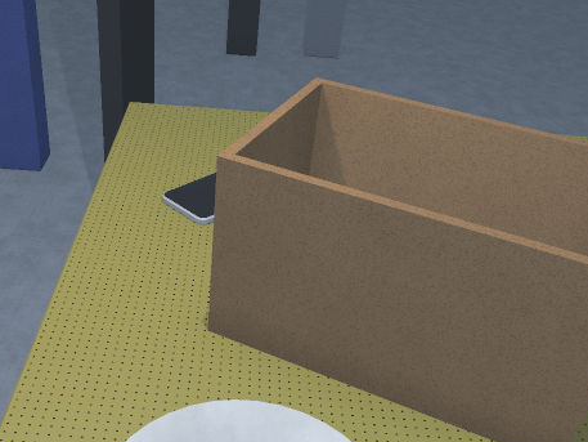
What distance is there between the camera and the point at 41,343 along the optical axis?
0.578 metres

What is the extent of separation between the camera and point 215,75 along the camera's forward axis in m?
2.873

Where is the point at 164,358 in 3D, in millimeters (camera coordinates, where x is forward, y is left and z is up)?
(580, 109, -115)

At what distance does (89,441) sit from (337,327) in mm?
208

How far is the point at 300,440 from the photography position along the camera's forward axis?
1.650ft

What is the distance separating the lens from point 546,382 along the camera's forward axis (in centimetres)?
50.6

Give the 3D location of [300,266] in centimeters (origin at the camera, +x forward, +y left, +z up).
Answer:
(54.5, -0.5, -3.5)

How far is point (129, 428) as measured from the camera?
1.678 feet

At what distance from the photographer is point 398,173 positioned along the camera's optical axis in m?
0.692

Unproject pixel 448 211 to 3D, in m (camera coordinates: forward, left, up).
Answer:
(0.690, -0.146, 0.008)

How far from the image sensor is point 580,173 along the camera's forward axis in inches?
24.68

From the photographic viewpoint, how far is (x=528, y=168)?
642mm

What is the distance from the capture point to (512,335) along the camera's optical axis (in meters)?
0.500
